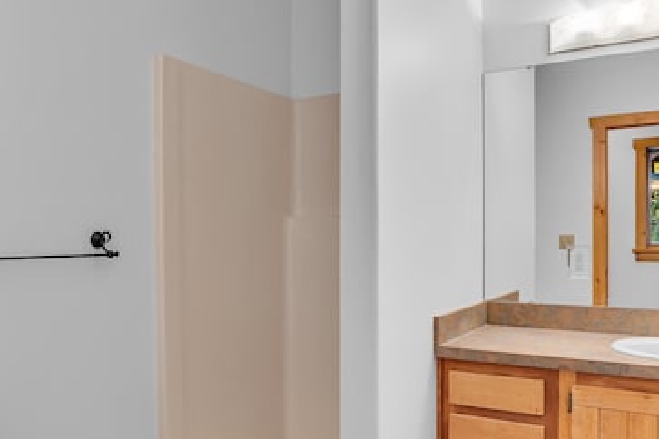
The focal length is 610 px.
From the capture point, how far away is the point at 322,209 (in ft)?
10.00

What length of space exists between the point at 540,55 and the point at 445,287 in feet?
3.45

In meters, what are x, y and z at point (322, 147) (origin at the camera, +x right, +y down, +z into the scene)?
(-0.03, -0.35, 3.06)

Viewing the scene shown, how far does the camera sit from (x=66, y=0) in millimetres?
2077

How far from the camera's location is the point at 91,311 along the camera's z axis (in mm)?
2127

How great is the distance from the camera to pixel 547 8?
2479 millimetres

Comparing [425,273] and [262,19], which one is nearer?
[425,273]

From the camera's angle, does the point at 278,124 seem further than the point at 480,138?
Yes

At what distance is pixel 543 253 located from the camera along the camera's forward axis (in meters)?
2.45

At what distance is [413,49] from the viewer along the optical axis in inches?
76.7

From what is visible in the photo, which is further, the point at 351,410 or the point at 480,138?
the point at 480,138

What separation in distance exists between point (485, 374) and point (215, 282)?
124 cm

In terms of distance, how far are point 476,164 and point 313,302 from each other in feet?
3.57

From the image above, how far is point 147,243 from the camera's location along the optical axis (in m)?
2.35

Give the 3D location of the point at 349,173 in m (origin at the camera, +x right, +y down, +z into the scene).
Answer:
(0.06, -0.13, 1.79)

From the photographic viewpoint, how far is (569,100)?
7.91 ft

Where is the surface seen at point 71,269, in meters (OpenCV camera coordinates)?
(-0.87, 0.17, 2.06)

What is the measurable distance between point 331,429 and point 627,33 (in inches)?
85.2

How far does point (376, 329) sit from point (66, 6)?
1474 mm

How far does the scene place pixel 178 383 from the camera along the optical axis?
96.2 inches

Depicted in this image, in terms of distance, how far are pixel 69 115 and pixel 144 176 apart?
0.37 meters

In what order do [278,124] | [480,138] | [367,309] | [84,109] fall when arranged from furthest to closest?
[278,124] → [480,138] → [84,109] → [367,309]

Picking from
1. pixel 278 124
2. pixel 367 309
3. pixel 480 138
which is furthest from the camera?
pixel 278 124
